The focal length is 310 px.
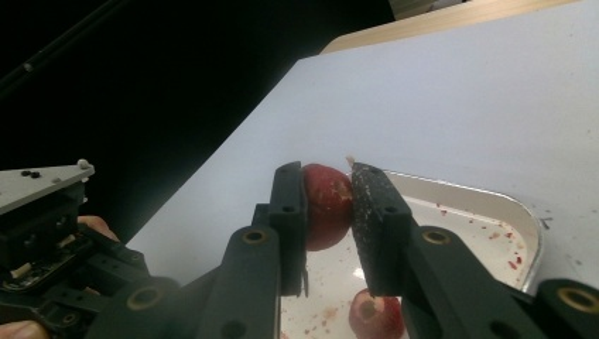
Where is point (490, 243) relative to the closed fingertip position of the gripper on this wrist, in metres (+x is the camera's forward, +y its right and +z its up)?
(0.060, 0.099, -0.036)

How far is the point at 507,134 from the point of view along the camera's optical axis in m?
0.217

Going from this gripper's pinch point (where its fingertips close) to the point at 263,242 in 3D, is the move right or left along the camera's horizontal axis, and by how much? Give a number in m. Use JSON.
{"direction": "left", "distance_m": 0.017}

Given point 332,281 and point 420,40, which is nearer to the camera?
point 332,281

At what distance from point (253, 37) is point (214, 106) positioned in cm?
31.5

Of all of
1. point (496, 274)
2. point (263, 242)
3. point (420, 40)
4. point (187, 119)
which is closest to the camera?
point (263, 242)

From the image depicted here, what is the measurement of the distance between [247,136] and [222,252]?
0.221m

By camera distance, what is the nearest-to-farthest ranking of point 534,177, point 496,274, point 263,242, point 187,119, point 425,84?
point 263,242
point 496,274
point 534,177
point 425,84
point 187,119

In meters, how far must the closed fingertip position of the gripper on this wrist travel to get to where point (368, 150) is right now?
0.194

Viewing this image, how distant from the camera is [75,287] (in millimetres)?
187

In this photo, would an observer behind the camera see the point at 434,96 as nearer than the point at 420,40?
Yes

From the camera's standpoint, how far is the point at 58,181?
0.564 ft

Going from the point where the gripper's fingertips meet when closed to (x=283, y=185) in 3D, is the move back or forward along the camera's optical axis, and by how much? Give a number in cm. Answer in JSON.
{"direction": "back", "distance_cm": 2.3}

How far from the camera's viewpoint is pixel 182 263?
352mm

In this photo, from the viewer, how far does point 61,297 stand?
17.0 cm

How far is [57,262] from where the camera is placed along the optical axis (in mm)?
184

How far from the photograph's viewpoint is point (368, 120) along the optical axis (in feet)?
1.075

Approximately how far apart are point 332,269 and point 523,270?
11.5 centimetres

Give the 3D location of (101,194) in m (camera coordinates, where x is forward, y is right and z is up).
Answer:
(1.001, -0.650, -0.083)

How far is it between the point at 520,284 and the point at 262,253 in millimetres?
145

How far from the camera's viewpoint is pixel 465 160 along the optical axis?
223 mm

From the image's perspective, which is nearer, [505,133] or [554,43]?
[505,133]

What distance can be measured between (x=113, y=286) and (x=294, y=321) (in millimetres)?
118

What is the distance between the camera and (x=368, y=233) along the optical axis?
81 millimetres

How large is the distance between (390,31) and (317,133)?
0.822 feet

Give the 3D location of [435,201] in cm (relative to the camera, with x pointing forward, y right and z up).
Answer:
(20.9, 9.3, -2.2)

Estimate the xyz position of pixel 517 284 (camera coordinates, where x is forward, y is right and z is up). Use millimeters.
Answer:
(149, 107, -57)
